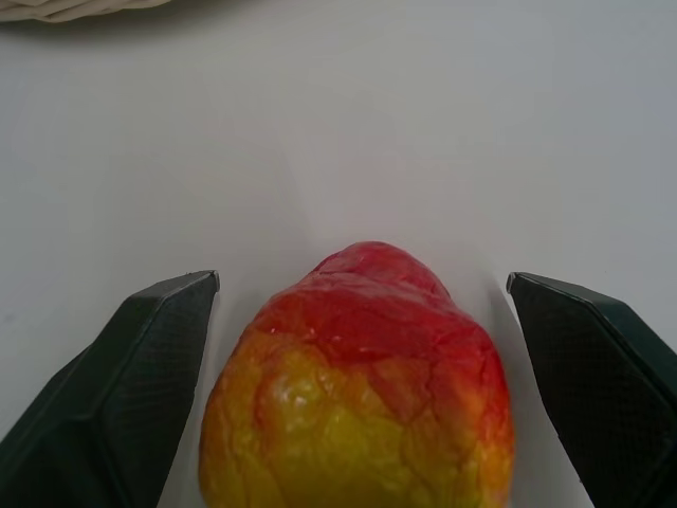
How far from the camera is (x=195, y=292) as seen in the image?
0.277ft

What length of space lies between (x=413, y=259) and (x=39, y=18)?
0.165 metres

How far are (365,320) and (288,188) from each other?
7.7 cm

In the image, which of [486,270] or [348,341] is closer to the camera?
[348,341]

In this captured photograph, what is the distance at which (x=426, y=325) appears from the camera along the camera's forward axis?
0.066 metres

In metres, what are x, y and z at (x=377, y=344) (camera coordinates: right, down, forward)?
(0.007, 0.014, 0.063)

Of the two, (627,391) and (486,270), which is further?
(486,270)

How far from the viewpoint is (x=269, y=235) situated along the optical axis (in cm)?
12.4

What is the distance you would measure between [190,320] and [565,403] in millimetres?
72

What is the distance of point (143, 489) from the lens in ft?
0.213

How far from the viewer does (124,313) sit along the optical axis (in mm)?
68

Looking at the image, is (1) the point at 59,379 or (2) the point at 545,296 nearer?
(1) the point at 59,379

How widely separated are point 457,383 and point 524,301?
0.137 ft

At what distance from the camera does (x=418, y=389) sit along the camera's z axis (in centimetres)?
5.9

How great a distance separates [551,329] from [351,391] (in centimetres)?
4.6

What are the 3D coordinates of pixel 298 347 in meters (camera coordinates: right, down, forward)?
(-0.005, 0.014, 0.063)

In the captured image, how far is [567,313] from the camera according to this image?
0.246ft

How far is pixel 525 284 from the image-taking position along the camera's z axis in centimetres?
9.2

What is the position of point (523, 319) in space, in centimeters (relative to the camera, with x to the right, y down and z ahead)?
(4.2, 1.5, 9.2)

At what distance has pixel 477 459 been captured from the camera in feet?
0.187

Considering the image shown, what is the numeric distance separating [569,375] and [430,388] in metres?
0.033
